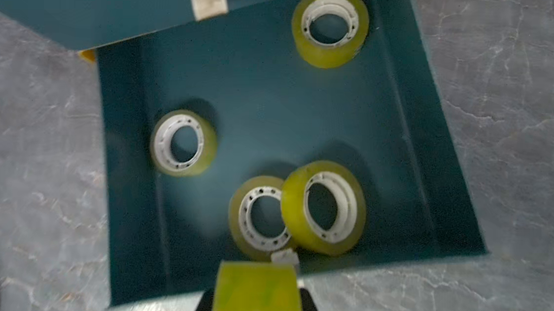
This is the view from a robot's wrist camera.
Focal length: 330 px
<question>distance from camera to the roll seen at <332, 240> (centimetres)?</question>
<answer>Roughly 19 cm.</answer>
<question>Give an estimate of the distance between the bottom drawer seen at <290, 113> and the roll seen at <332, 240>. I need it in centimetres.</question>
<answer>About 8 cm apart.</answer>
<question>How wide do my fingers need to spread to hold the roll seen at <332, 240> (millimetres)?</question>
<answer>roughly 50 mm</answer>
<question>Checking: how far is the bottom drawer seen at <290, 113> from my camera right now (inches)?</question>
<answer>9 in from the camera.</answer>
